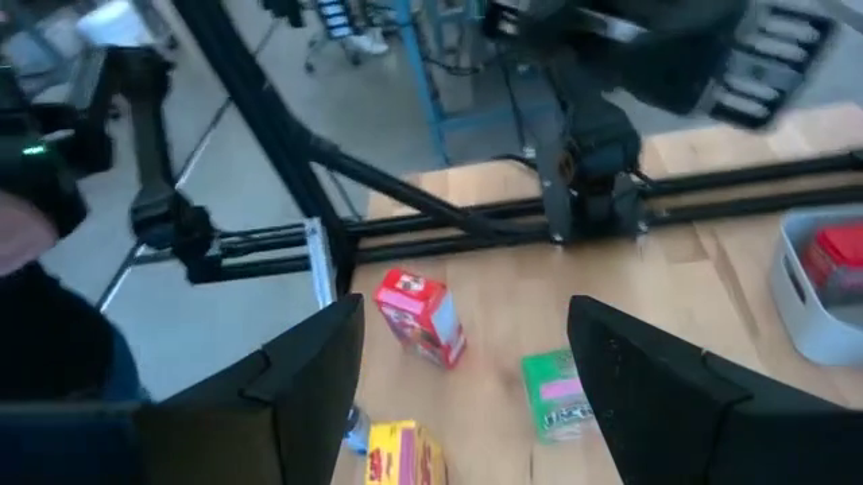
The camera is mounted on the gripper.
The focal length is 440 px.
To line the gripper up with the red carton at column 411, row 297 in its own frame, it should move 0.03 meters to the left and 0.16 meters down.
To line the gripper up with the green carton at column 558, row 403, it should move 0.10 meters to the right and 0.20 meters down.
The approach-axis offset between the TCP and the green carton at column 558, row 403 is 0.20 meters.
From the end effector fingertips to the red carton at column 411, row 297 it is 0.34 meters.
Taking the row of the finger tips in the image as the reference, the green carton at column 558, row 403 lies below it.
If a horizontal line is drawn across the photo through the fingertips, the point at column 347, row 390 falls below it.
